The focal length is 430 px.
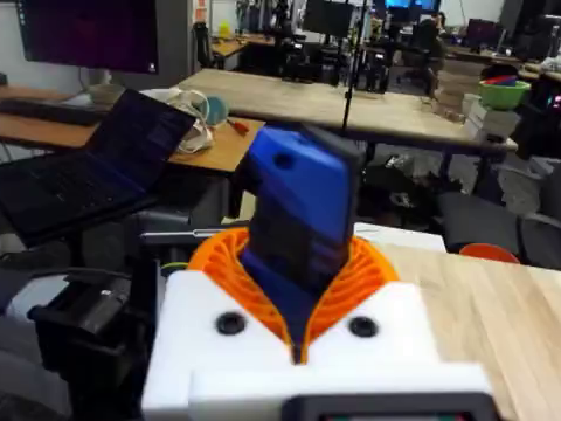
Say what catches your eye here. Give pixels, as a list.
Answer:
- handle (299, 221)

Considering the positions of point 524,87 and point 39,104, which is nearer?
point 39,104

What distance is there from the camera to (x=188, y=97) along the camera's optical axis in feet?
4.929

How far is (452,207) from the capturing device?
150.9 cm

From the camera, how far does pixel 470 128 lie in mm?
1771

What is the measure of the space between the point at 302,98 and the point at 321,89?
28.5 cm

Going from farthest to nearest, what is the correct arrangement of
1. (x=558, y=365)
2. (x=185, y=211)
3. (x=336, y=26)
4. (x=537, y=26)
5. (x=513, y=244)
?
1. (x=537, y=26)
2. (x=336, y=26)
3. (x=513, y=244)
4. (x=185, y=211)
5. (x=558, y=365)

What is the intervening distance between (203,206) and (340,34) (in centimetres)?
266.1

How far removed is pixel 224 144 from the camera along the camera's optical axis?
149.1 centimetres

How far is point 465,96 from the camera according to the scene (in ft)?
6.249

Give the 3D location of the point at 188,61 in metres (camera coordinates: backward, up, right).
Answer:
(-2.771, 0.970, -0.595)

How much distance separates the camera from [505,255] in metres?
1.163

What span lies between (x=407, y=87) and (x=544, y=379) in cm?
394.7

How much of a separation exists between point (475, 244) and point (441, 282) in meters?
0.455

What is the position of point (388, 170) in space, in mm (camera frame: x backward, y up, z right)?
(-2137, 203, 543)

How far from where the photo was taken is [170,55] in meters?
2.747

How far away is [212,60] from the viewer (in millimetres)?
2938

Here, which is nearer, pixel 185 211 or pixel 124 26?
pixel 185 211
